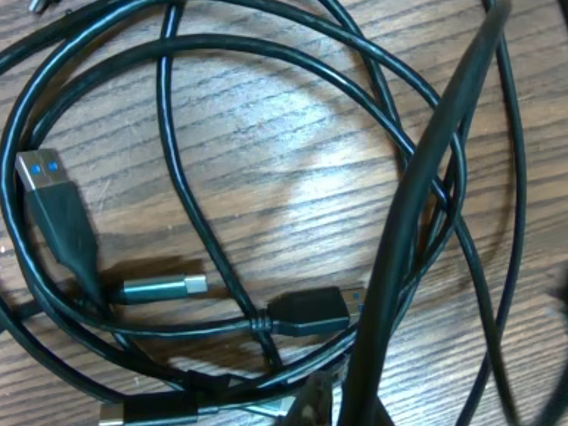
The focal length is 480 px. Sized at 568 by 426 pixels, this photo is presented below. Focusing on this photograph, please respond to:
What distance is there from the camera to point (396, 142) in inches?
7.19

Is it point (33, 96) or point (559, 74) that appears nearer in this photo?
point (33, 96)

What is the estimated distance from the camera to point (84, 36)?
0.170 metres

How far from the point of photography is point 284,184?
0.186 m

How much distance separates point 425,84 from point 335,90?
34 millimetres

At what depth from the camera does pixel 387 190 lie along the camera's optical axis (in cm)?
19.0

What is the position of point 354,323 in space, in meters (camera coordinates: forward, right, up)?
(0.185, 0.028, -0.044)

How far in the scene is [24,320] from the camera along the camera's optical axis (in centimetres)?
18.1

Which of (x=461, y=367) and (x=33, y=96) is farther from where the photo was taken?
(x=461, y=367)

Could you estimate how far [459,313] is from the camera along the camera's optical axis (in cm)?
19.7

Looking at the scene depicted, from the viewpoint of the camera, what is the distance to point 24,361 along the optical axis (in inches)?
7.17

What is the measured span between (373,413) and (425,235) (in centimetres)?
12.8

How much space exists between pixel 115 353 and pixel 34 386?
3.3 cm

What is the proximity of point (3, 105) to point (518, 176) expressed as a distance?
7.67 inches

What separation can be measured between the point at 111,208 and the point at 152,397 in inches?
2.67

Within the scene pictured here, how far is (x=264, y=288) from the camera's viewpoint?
188 millimetres

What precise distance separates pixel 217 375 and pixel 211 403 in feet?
0.057

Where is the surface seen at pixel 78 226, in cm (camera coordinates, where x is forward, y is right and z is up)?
(17.5, -7.0, -0.5)

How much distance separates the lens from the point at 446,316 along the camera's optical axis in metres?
0.196

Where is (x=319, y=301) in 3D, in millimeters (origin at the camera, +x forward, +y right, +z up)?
(185, 14, -34)
